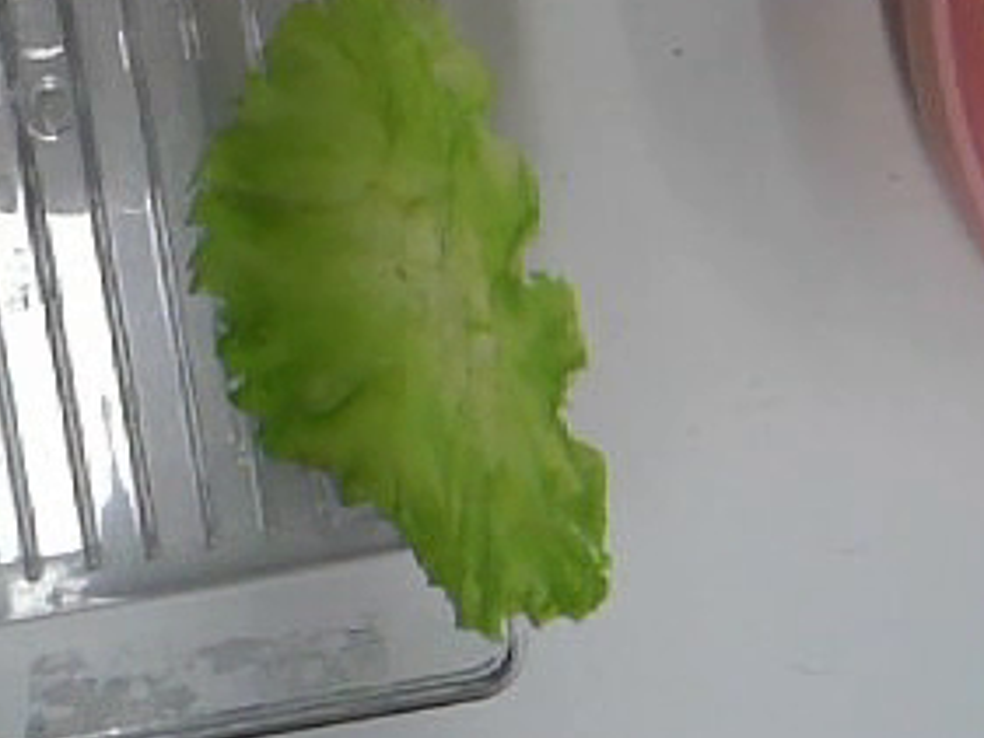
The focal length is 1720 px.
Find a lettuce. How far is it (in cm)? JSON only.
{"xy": [386, 285], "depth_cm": 30.1}
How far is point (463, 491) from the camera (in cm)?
28.2
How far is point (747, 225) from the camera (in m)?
0.325
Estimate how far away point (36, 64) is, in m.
0.311
